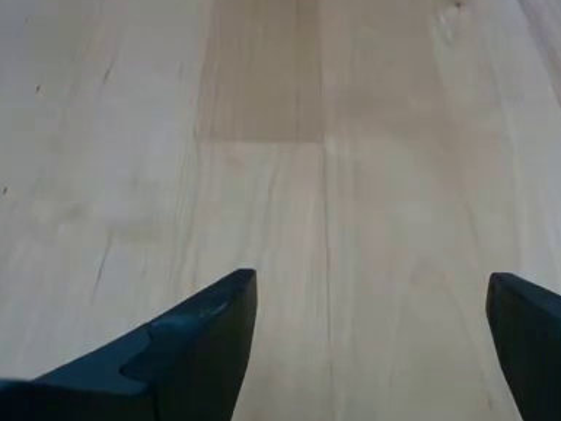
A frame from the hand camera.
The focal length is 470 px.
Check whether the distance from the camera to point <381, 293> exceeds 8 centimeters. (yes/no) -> yes
